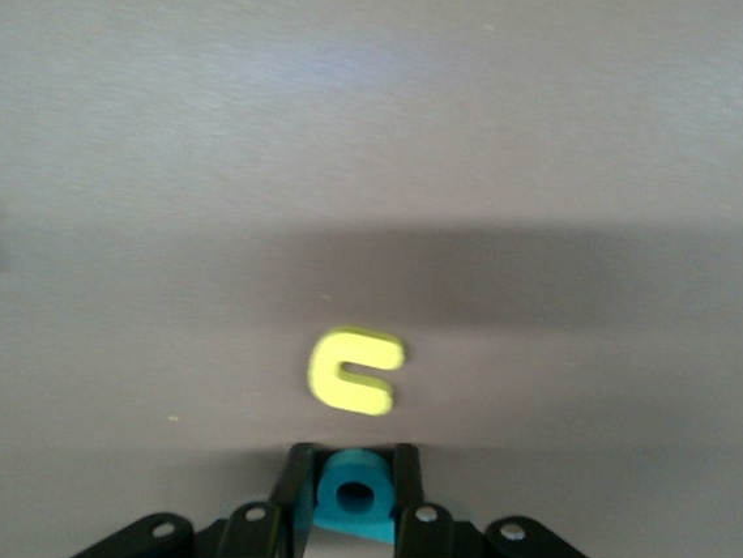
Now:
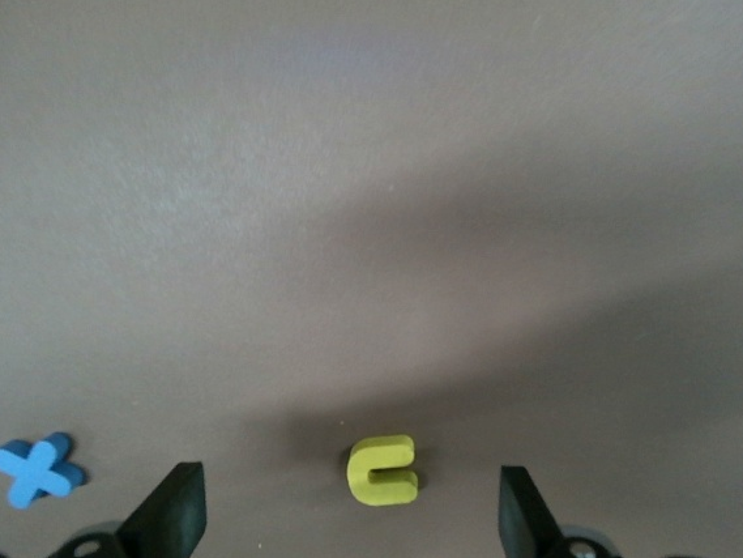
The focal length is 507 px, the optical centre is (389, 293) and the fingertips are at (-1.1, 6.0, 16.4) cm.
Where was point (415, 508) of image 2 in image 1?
[376, 427]
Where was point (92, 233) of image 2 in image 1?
out of view
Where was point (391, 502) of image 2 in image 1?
[353, 408]
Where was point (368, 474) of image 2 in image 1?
[336, 366]
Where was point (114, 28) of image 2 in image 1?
out of view
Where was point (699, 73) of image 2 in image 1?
out of view
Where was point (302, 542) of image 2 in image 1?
[228, 427]
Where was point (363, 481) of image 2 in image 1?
[328, 372]
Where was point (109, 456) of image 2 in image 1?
[15, 244]
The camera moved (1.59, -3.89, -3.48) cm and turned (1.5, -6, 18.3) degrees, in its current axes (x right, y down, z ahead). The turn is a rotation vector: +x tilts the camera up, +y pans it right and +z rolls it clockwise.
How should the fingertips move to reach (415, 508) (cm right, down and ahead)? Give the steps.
Match in image 1: (376, 427)
Lens distortion: small
With the camera's turn undone = (376, 427) rotated by (-1.5, 6, -18.3) degrees = (474, 431)
Shift in y = 431 - 508 = -77 px
Pixels from centre = 431 - 293 = 138 px
Depth = (focal length × move down - pixels from centre × move ahead) / shift = (507 × (-3.89) - 138 × (-3.48)) / (-77) = (-1972.23 - (-480.24)) / (-77) = -1491.99 / (-77) = 19.4 cm
Right of the camera = (x - centre x) × depth / focal length = (415 - 389) × 19.4 / 507 = 1.0 cm
Down from the camera = (y - centre y) × depth / focal length = (508 - 293) × 19.4 / 507 = 8.2 cm
From the fingertips = (right, down, depth) - fingertips = (1.0, 8.2, 19.4) - (-1.1, 6.0, 16.4) = (2.1, 2.2, 3.0) cm
Would the fingertips close on that exact spot? no
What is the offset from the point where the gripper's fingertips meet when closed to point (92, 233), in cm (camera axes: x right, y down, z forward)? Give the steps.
Match in image 1: out of view, so can't triangulate
Estimated depth ≈ 17.3 cm
Right of the camera ≈ -10.3 cm
Down from the camera ≈ -2.1 cm
From the fingertips = (right, down, depth) - fingertips = (-10.3, -2.1, 17.3) - (-1.1, 6.0, 16.4) = (-9.2, -8.1, 0.9) cm
Would the fingertips close on that exact spot? no
